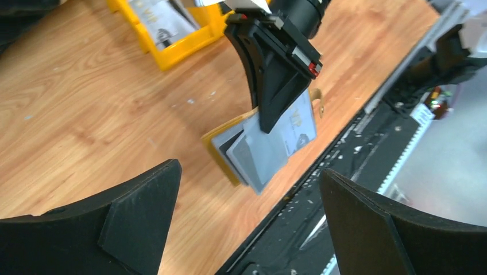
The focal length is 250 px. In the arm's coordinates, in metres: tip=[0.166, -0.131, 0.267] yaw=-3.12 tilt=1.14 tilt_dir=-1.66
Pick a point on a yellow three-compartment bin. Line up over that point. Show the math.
Yellow three-compartment bin: pixel (210, 18)
Going straight down, the gripper lands at: (211, 191)
Offset right in the image ~ -0.022 m
Offset up in the image ~ 0.268 m
Image right, in the arm's axes = (cos(yaw), sin(yaw)) = (cos(-3.12), sin(-3.12)) = (-1.000, -0.022)
Image up, in the arm's axes = (-sin(yaw), cos(yaw)) = (0.022, -1.000)
Move = offset right * image right + offset up * image up = -0.022 * (-1.000, -0.022) + 0.268 * (0.022, -1.000) = (0.028, -0.268) m
Target = tip + move = (0.166, -0.131) + (0.028, -0.268) = (0.194, -0.399) m
Length of the move = sqrt(0.028**2 + (-0.268)**2) = 0.269 m
Lined up before the move (within 0.02 m)? 0.269 >= 0.02, so no
